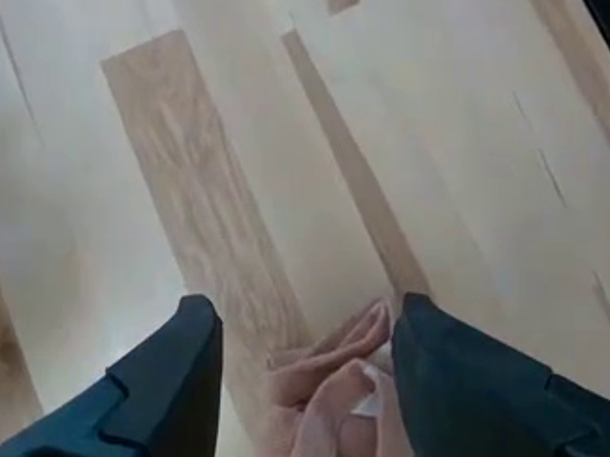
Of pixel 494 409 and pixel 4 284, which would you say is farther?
pixel 4 284

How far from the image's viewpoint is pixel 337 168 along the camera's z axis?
0.30 meters

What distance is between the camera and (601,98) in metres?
0.31

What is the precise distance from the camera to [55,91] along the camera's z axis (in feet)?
1.01

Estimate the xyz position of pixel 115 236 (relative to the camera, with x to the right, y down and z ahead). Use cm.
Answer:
(-9.5, 0.4, 29.8)

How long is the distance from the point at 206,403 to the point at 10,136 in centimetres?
27.1

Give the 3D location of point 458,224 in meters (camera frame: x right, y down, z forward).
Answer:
(0.072, -0.002, 0.299)

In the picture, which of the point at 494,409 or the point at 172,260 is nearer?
the point at 494,409

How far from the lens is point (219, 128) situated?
0.999 ft

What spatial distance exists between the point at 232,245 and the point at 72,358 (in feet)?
0.32

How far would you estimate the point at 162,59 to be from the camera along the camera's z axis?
309 mm

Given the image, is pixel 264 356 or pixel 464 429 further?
pixel 264 356

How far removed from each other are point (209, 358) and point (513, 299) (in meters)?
0.24

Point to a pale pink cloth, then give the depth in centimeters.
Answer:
[337,375], 24.1 centimeters

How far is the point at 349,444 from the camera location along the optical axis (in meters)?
0.23

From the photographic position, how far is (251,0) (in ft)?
1.02

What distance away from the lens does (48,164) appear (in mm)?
302

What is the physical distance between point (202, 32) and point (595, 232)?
0.21 meters
